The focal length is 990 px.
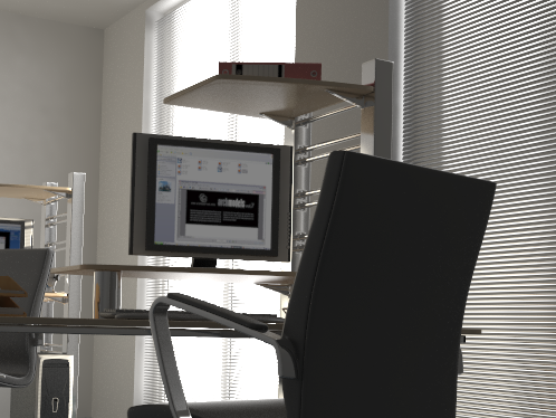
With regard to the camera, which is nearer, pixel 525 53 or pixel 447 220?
pixel 447 220

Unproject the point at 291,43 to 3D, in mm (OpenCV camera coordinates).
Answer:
(75, -893, 5423)

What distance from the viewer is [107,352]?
7.15m

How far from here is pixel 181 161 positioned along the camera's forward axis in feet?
10.1

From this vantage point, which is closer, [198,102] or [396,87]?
[198,102]

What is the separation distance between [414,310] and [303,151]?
1526mm

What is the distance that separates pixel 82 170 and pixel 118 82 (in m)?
0.72

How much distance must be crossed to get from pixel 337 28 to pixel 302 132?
1517 mm

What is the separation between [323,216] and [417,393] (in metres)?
0.48

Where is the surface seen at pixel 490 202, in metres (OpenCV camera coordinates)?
(0.46, -0.01, 2.13)

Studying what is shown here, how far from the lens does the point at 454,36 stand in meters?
4.24

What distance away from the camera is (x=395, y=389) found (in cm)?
200

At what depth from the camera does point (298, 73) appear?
311cm

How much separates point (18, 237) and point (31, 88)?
6.98ft

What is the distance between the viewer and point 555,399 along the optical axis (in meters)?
3.57

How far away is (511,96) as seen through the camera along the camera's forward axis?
391 centimetres

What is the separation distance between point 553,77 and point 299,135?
39.2 inches

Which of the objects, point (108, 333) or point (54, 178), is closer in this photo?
point (108, 333)

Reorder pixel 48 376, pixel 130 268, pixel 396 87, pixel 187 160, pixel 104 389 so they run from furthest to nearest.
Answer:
pixel 104 389 → pixel 48 376 → pixel 396 87 → pixel 187 160 → pixel 130 268

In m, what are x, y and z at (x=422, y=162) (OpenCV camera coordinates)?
(0.63, -0.20, 4.34)

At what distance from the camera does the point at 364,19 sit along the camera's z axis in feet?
15.4

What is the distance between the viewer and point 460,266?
2113 millimetres

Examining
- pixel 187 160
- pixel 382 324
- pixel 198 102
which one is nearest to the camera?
pixel 382 324
